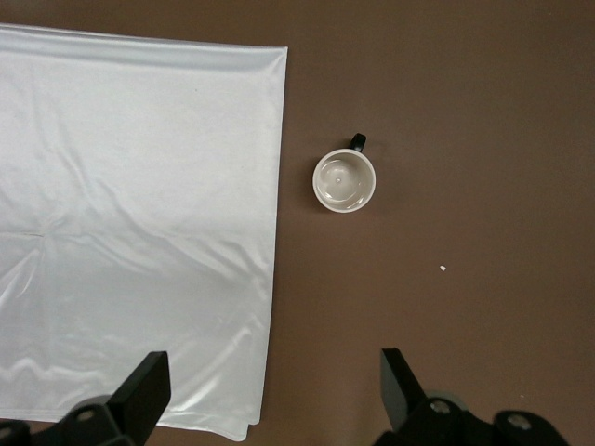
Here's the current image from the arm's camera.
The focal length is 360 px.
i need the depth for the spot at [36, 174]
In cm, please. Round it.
It's 62 cm away.
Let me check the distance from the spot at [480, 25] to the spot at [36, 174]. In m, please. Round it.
Roughly 0.79 m.
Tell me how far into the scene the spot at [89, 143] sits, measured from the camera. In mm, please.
About 615 mm from the camera.
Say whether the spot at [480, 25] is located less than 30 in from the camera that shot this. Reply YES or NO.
YES
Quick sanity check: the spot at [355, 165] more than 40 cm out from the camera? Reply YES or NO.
YES
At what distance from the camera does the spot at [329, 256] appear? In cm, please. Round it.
Somewhere near 64 cm.
